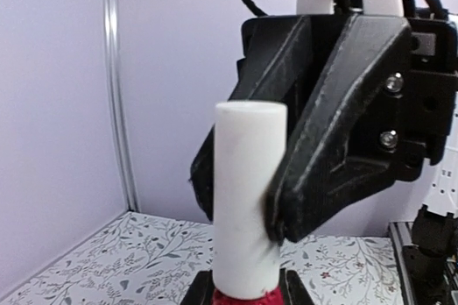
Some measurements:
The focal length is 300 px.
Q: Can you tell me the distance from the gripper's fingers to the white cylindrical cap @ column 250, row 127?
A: That's about 2.5 inches.
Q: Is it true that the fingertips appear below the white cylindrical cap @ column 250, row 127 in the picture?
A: Yes.
